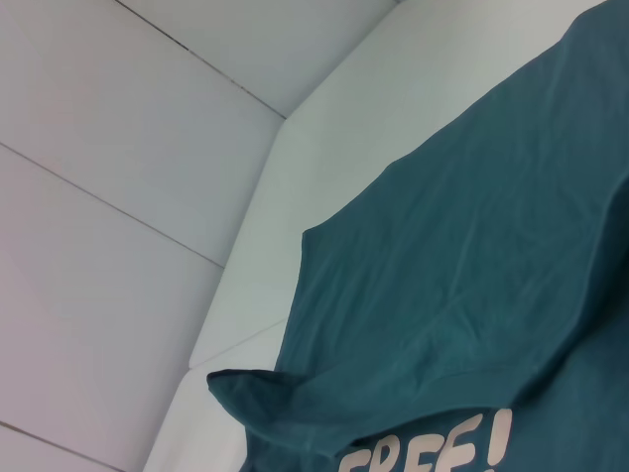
What distance separates the blue shirt at [464, 295] from the white wall at [118, 146] (millimetres)? Just the number. 795
What distance separates the spot at [145, 68] from the spot at [179, 106] (millimetres)? Just the number. 89
What distance separates the spot at [272, 188] from the spot at [169, 76] (millimetres)? Just the number. 301
What distance separates the spot at [33, 361] from the spot at [592, 149] (millimetres)? Just the number. 790
Tell me the distance between the camera and the white wall at [118, 146]. Answer in millimetres. Just the number. 1070
How far away from the viewer does the blue shirt at [464, 295] sit (millimetres)? Just the number. 454
For this image, determine the depth of the spot at [145, 68]. Answer in millimetres. Just the number. 1139
